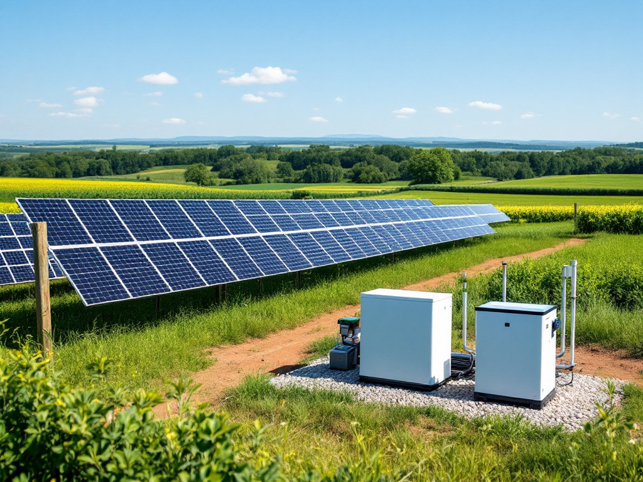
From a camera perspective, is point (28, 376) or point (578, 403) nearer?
point (28, 376)

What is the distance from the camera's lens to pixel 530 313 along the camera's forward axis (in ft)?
23.1

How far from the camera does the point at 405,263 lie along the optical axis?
18.7m

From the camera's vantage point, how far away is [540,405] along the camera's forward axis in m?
7.07

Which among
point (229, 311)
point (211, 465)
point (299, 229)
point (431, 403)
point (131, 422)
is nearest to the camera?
point (211, 465)

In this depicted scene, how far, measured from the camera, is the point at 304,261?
14.3 meters

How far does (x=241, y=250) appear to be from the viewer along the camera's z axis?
1351 cm

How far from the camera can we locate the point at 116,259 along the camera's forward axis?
10789 millimetres

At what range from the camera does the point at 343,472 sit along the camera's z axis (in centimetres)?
313

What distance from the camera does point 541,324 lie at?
6988 millimetres

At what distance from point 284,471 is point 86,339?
5653mm

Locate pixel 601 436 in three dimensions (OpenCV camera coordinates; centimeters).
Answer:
(271, 189, 580)

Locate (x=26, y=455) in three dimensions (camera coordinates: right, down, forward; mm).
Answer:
(-1586, 1157, 3232)

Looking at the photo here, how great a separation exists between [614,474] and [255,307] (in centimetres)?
820

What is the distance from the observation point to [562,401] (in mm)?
7328

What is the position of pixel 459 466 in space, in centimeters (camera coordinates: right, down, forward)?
(120, 195, 520)

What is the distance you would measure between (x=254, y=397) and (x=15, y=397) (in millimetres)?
4097

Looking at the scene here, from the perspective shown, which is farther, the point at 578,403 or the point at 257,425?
the point at 578,403

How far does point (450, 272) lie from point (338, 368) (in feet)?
34.0

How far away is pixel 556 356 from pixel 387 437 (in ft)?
11.9

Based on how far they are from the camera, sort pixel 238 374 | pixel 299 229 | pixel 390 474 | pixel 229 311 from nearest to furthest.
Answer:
1. pixel 390 474
2. pixel 238 374
3. pixel 229 311
4. pixel 299 229

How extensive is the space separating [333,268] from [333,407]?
11058mm
